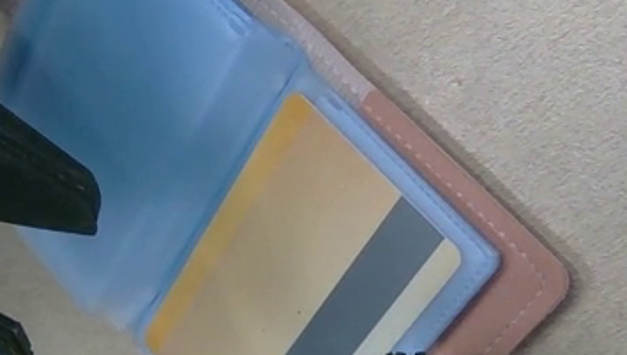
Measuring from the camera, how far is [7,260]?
0.260 m

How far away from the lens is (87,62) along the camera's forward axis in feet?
0.662

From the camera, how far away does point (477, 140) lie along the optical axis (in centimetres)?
15.7

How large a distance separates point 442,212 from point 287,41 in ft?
0.174

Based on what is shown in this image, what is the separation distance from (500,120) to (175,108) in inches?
3.07

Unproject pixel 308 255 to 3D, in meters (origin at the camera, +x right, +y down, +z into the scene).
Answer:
(-0.001, 0.018, 0.174)

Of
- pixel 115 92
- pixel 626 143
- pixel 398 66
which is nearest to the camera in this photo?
pixel 626 143

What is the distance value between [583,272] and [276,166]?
7.2cm

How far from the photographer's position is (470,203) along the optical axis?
0.506 ft

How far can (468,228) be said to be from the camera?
0.152 m

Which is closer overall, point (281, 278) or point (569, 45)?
point (569, 45)

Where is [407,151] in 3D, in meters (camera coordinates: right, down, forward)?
(0.020, -0.006, 0.161)

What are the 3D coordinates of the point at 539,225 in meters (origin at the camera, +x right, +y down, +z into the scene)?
(0.046, 0.010, 0.151)

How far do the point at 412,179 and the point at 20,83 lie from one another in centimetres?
11.7

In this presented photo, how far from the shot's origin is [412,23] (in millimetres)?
162

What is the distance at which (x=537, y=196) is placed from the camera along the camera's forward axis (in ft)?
0.494

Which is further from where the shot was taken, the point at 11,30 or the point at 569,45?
the point at 11,30

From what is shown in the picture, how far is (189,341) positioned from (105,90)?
0.218 ft

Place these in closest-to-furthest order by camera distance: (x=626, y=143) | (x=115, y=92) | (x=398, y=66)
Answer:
(x=626, y=143) → (x=398, y=66) → (x=115, y=92)

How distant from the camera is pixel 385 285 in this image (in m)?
0.163

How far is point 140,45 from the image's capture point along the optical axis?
191mm

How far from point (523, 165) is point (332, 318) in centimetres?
5.5
